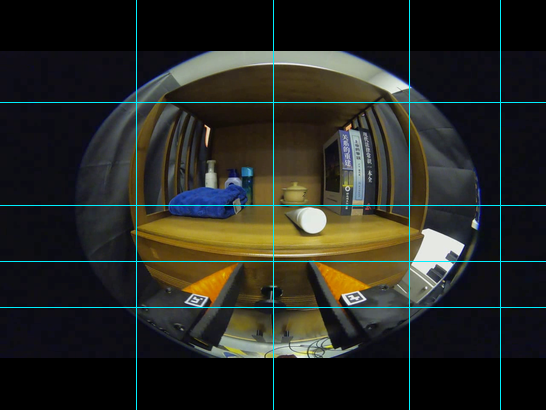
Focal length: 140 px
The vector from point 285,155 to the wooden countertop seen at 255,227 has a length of 373 mm.
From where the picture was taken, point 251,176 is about 454 mm away.
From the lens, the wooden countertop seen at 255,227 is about 223 mm away.
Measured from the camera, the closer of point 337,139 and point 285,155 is point 337,139.
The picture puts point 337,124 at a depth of 409 mm.
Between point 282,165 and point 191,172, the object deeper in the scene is point 282,165.
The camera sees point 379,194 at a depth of 290 mm.
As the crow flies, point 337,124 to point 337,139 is 227 mm.
